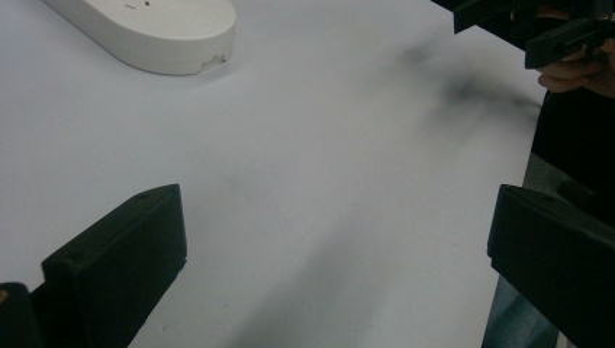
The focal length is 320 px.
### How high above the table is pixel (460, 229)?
0 cm.

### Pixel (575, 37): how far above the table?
10 cm.

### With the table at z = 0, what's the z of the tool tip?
7 cm.

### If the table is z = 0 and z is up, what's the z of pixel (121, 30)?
3 cm.

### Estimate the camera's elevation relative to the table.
16 cm.

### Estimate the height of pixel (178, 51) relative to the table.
2 cm.

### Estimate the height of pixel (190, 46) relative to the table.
3 cm.

